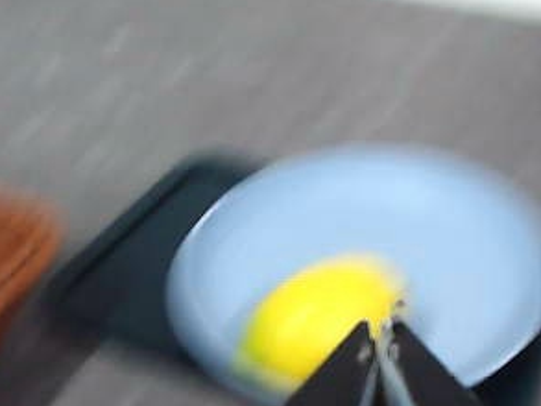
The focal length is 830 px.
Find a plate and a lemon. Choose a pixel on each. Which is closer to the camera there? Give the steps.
Plate: pixel (460, 240), depth ~ 48.8 cm
Lemon: pixel (312, 316), depth ~ 37.7 cm
Comparison: 37.7 < 48.8
Answer: lemon
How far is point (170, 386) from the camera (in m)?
0.413
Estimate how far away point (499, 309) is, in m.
0.442
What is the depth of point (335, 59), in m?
0.711
